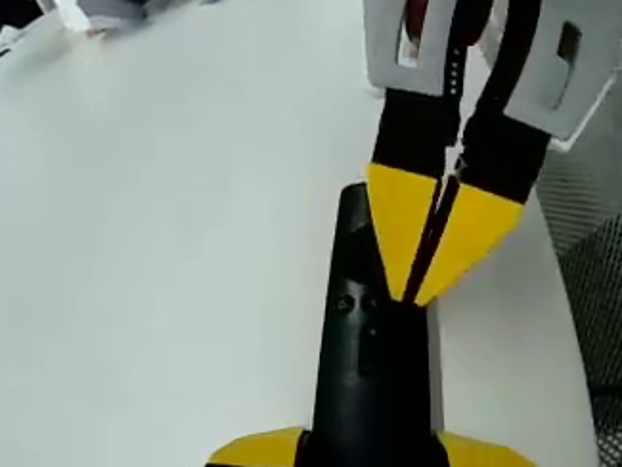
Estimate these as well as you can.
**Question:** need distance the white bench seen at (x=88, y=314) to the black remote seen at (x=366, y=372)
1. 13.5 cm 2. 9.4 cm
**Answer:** 1

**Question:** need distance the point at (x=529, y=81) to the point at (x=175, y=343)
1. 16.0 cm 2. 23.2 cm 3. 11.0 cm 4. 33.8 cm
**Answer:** 1

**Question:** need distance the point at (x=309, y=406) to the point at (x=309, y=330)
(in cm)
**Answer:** 3.1 cm

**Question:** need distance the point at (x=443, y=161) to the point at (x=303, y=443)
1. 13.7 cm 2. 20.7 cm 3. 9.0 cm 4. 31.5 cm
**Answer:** 3

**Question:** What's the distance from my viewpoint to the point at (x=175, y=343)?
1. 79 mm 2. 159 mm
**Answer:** 2

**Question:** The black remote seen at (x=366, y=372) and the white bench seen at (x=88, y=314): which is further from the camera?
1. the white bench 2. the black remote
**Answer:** 1

